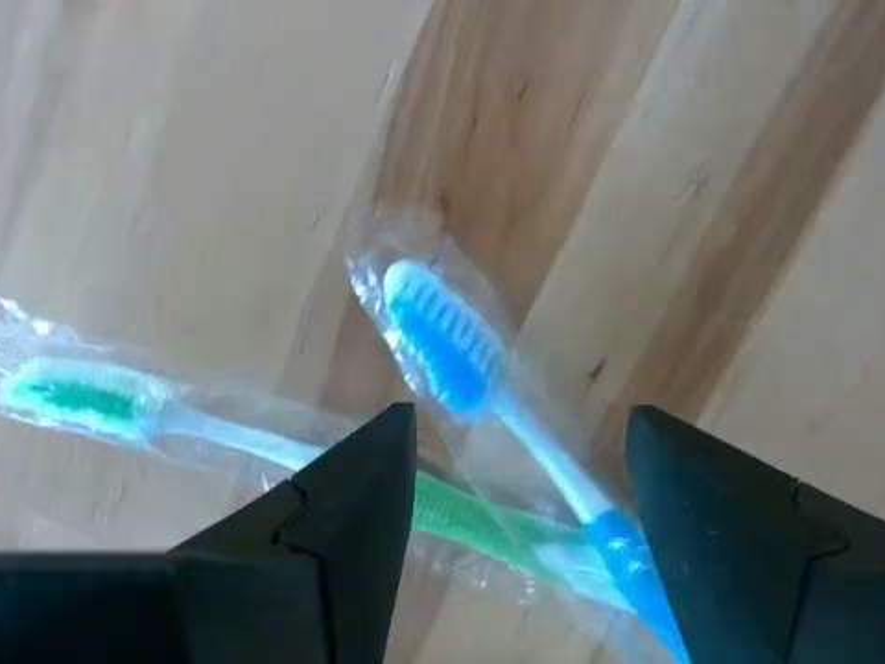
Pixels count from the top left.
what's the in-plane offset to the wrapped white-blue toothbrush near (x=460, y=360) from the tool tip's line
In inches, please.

left 0.4; up 0.3

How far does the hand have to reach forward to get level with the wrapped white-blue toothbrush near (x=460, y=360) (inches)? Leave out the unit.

0.7

